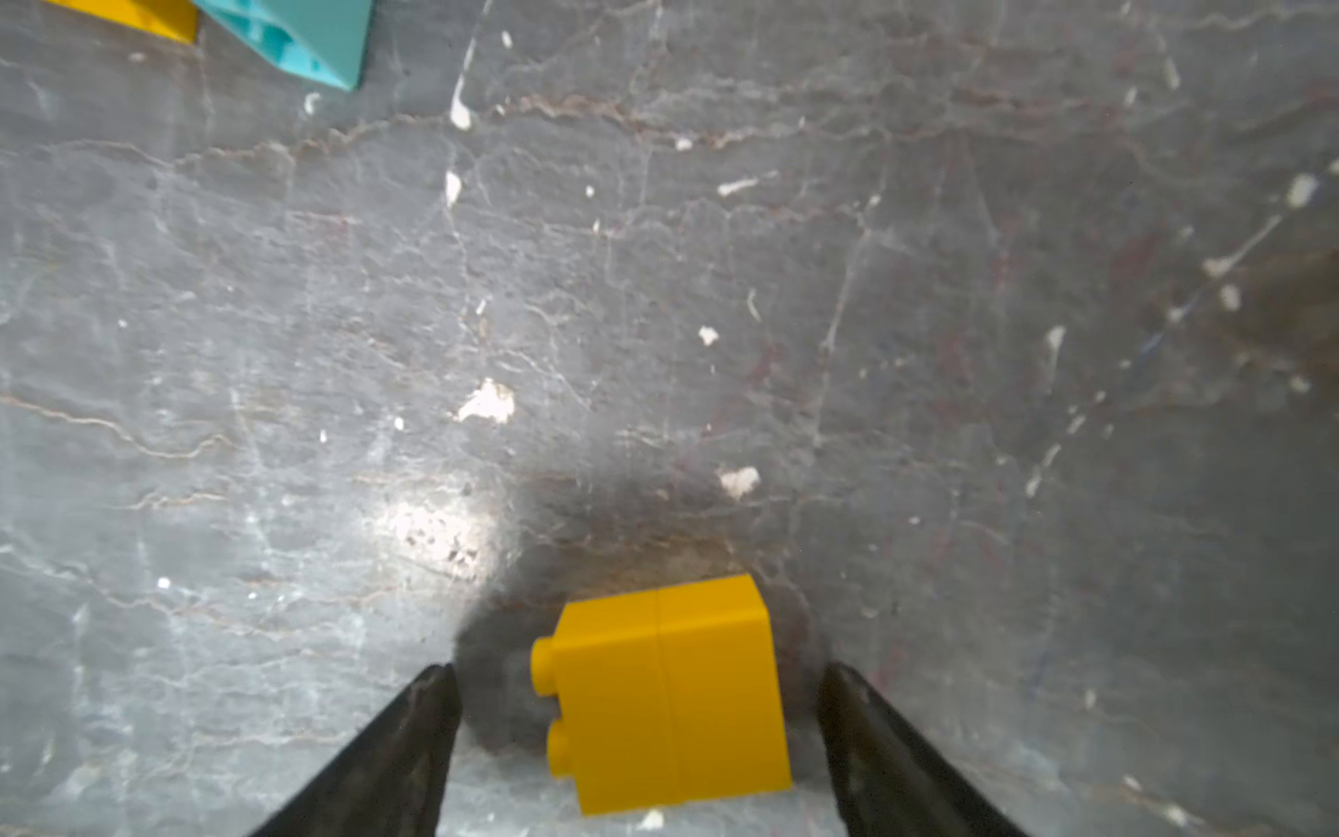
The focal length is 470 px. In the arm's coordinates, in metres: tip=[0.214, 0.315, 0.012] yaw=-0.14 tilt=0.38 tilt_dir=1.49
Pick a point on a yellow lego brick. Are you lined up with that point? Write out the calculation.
Yellow lego brick: at (657, 664)
Where the gripper would land: (647, 686)
Error right in the image: about 0.001 m
Error up in the image: about 0.012 m
Image right, in the arm's axes = (cos(yaw), sin(yaw)) = (cos(-0.14), sin(-0.14)) = (0.990, -0.140)
Image up, in the arm's axes = (-sin(yaw), cos(yaw)) = (0.140, 0.990)
Move = error right * image right + error up * image up = 0.001 * (0.990, -0.140) + 0.012 * (0.140, 0.990) = (0.003, 0.012) m
Target = tip + move = (0.214, 0.315) + (0.003, 0.012) = (0.217, 0.327) m
Length of the move = sqrt(0.003^2 + 0.012^2) = 0.012 m
Lined up (within 0.02 m)? 0.012 < 0.02, so yes
